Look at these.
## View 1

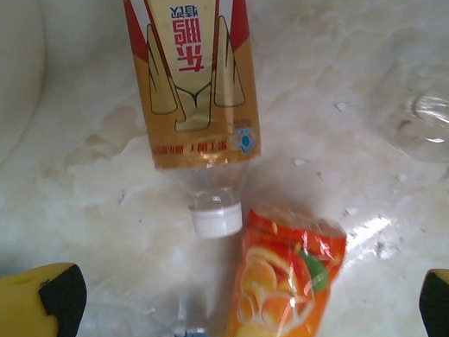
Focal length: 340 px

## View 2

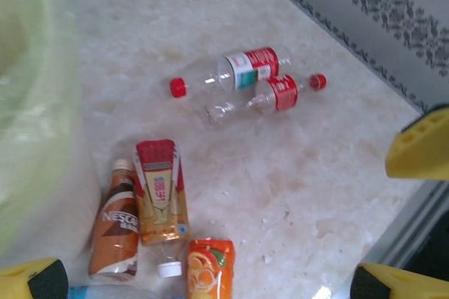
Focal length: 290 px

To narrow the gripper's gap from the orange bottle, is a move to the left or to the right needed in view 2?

left

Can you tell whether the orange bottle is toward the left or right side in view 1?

right

